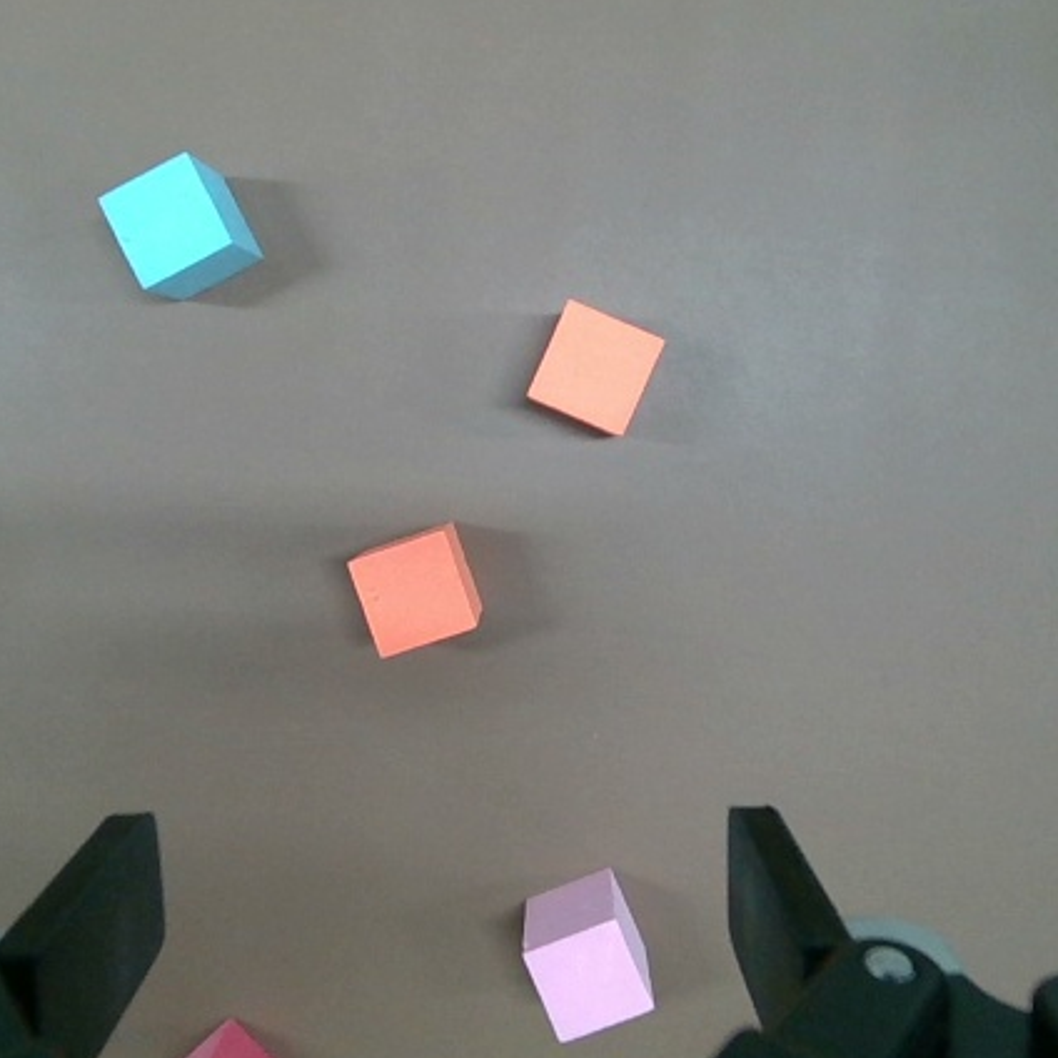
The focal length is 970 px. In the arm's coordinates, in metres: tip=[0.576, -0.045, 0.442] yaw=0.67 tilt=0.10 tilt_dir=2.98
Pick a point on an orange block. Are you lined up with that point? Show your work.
Orange block: pixel (595, 368)
Going straight down, the gripper lands at: (531, 533)
Error right in the image ≈ 0.039 m
Error up in the image ≈ 0.099 m
Image right, in the arm's axes = (cos(yaw), sin(yaw)) = (cos(0.67), sin(0.67)) = (0.784, 0.621)
Image up, in the arm's axes = (-sin(yaw), cos(yaw)) = (-0.621, 0.784)
Move = error right * image right + error up * image up = 0.039 * (0.784, 0.621) + 0.099 * (-0.621, 0.784) = (-0.031, 0.102) m
Goal = tip + move = (0.576, -0.045) + (-0.031, 0.102) = (0.545, 0.057) m
Distance to move = sqrt((-0.031)^2 + 0.102^2) = 0.107 m
Lined up (within 0.02 m)? 0.107 >= 0.02, so no
